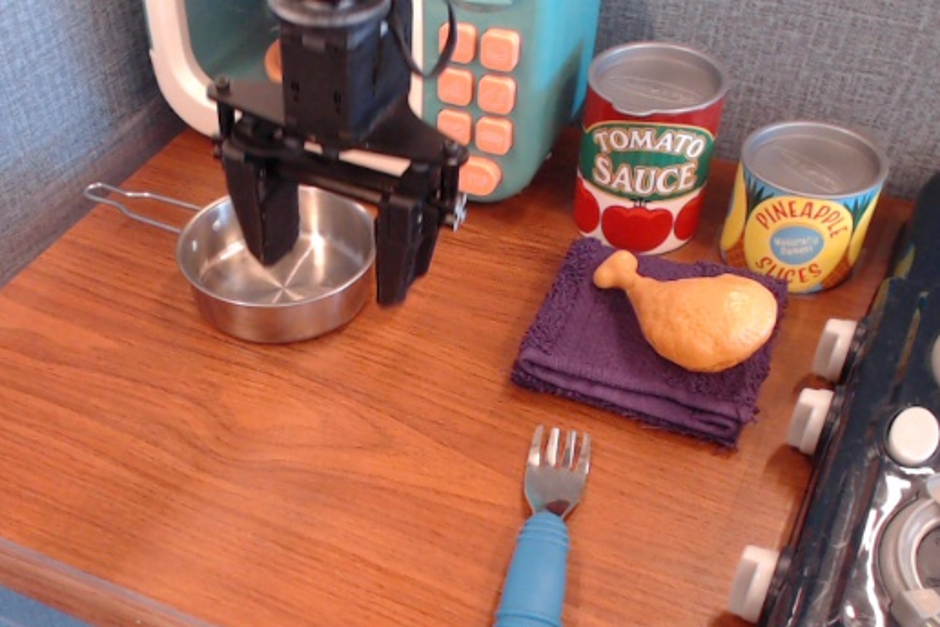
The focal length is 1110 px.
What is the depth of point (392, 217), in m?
0.390
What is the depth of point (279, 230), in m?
0.442
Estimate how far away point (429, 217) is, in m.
0.394
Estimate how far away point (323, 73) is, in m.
0.370
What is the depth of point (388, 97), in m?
0.395
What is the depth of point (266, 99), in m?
0.402
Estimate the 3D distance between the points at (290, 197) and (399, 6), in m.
0.092
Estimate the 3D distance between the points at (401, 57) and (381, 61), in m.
0.016
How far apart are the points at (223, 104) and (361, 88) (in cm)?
6.5
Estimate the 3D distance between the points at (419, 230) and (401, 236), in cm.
0.7
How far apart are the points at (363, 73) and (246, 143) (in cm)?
5.8
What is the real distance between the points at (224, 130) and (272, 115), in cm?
3.3
